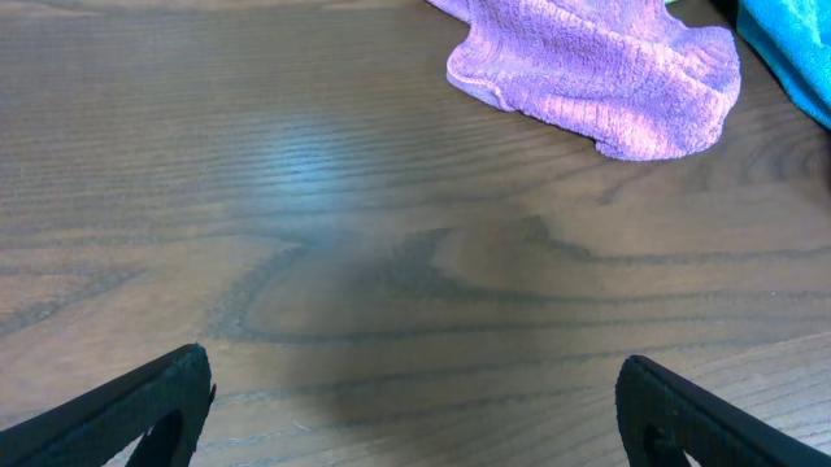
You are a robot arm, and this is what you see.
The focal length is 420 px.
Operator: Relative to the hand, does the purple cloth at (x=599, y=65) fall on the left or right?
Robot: The purple cloth at (x=599, y=65)? right.
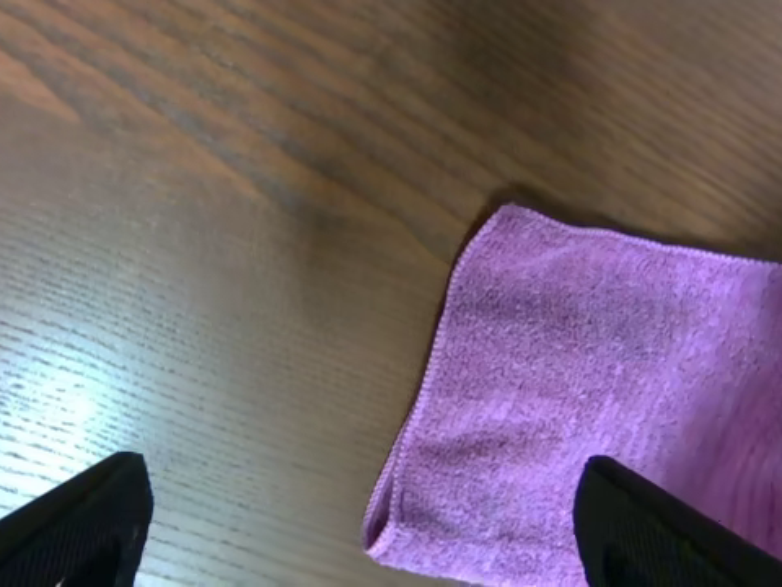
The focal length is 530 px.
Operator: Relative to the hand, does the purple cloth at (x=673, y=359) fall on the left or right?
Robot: The purple cloth at (x=673, y=359)? right.
